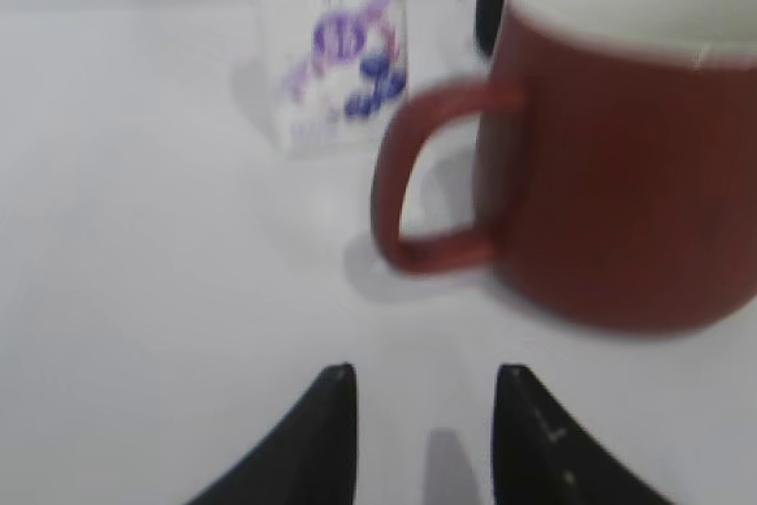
Q: On which side, left or right, of the fingers is the cup at pixel (650, 103)?
A: right
Q: How far does the arm still need to advance before the fingertips are even with the cup at pixel (650, 103)?
A: 0.035 m
